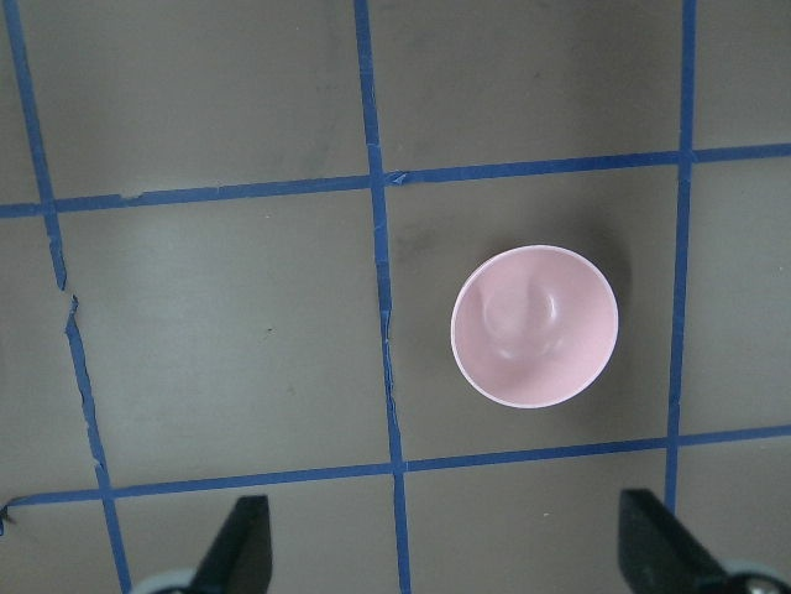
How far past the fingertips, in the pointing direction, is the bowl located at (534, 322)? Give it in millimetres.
300 millimetres
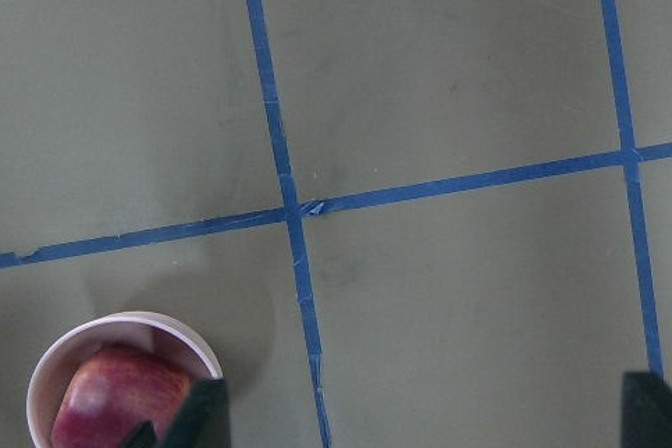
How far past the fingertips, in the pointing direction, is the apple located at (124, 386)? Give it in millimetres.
216 millimetres
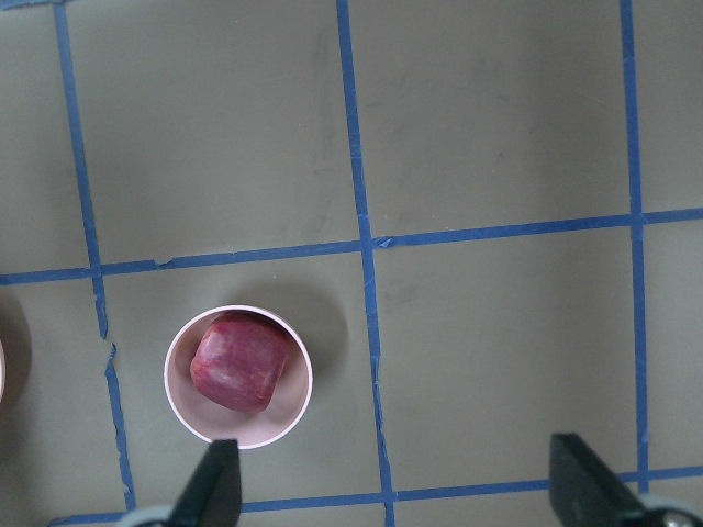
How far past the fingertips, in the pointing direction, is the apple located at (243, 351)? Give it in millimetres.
248 millimetres
